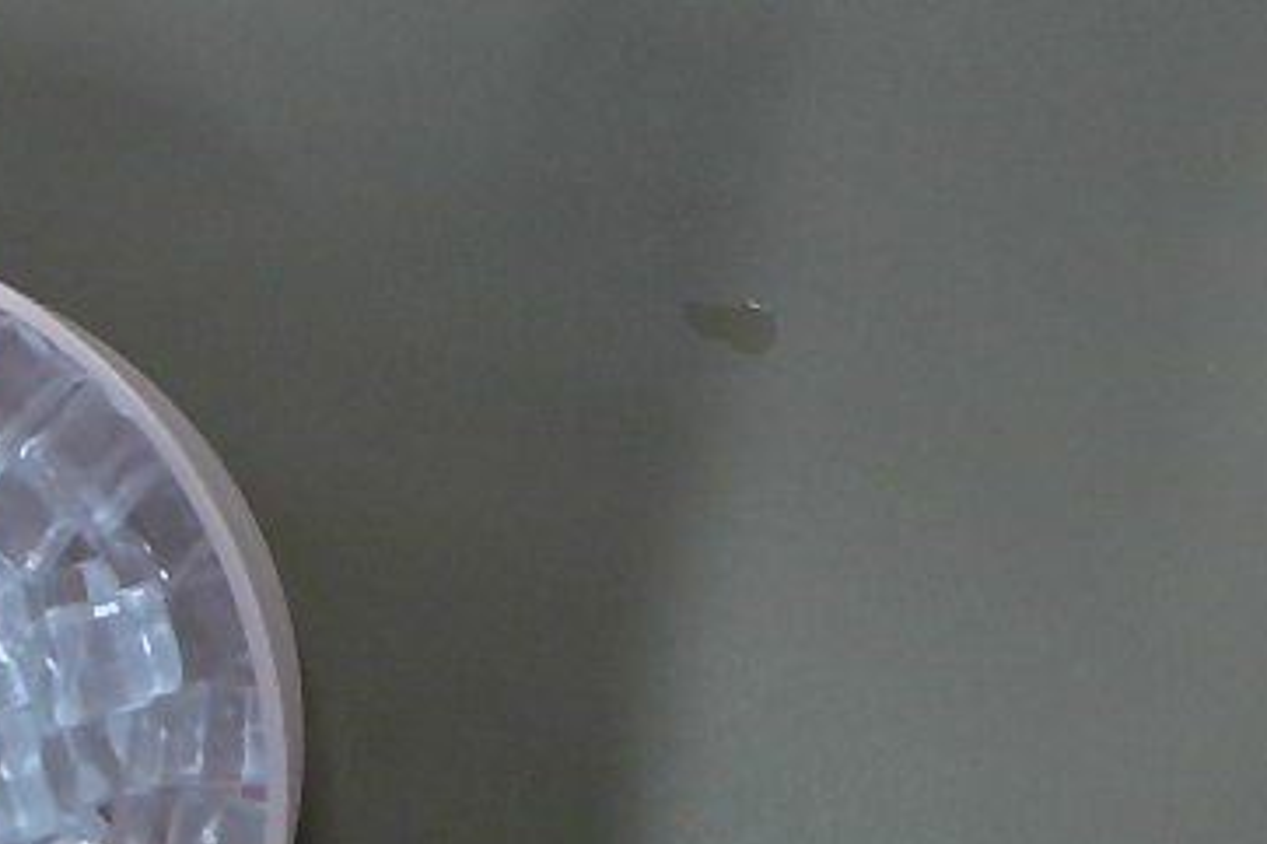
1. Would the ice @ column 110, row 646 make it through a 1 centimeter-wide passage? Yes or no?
No.
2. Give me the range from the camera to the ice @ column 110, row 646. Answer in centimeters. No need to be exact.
32 centimeters.
